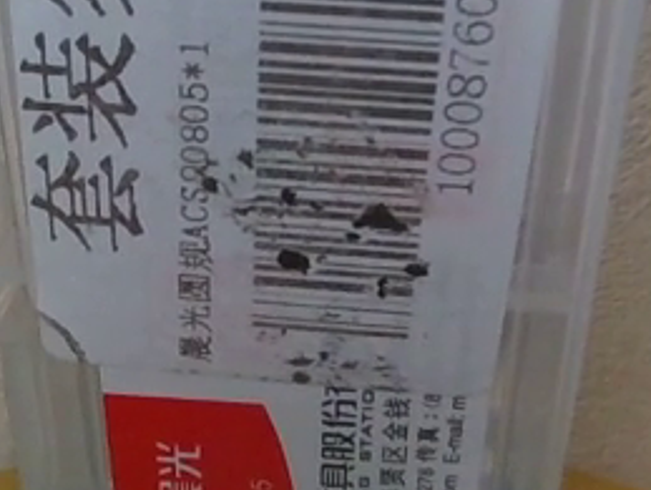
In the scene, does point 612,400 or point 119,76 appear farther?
point 612,400

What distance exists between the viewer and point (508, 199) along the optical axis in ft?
0.206

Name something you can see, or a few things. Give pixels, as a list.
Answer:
- clear plastic case (287, 16)

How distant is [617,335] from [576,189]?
2.9 cm

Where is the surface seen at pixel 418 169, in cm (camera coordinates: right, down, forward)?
(0.6, -0.5, 6.2)

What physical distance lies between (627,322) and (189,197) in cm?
4.4

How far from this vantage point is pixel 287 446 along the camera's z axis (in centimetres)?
7.2

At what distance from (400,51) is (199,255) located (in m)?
0.019

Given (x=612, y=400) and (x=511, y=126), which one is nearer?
(x=511, y=126)

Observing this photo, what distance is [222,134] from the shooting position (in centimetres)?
6.1

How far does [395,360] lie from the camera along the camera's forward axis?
68 millimetres

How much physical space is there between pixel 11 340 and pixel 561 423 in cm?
4.1

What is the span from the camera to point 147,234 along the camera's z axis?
0.065 m

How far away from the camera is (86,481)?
0.248 feet

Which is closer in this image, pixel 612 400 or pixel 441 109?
pixel 441 109

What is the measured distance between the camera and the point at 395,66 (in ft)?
0.191

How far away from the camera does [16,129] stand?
0.206ft

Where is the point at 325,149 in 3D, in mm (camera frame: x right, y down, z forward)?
(0, -6, 61)
